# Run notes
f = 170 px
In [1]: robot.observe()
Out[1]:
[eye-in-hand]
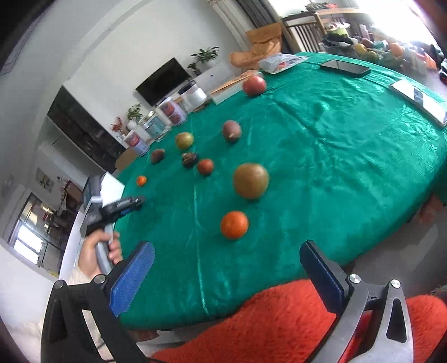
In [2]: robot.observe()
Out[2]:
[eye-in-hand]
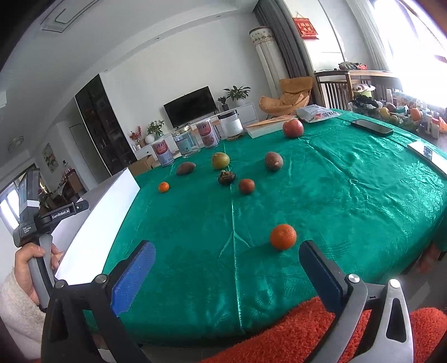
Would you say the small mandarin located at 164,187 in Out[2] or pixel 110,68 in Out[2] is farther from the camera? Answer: Pixel 110,68 in Out[2] is the more distant one.
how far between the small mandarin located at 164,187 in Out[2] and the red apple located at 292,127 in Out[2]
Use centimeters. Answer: Best guess: 43 cm.
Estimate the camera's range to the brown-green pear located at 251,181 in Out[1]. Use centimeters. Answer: That's 21 cm.
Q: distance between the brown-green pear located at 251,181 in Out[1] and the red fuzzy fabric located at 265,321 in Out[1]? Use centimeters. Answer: Approximately 16 cm.
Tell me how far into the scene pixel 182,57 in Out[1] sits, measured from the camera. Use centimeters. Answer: Somewhere near 215 cm.
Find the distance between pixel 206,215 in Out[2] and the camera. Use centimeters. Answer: 33 cm, roughly.
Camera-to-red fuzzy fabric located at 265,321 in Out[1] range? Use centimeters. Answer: I'd say 11 cm.
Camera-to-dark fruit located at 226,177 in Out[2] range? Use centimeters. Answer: About 39 cm.
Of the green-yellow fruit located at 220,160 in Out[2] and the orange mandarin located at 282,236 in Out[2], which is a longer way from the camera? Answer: That would be the green-yellow fruit.
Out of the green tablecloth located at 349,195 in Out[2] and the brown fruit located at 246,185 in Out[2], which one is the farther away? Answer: The brown fruit, I'd say.
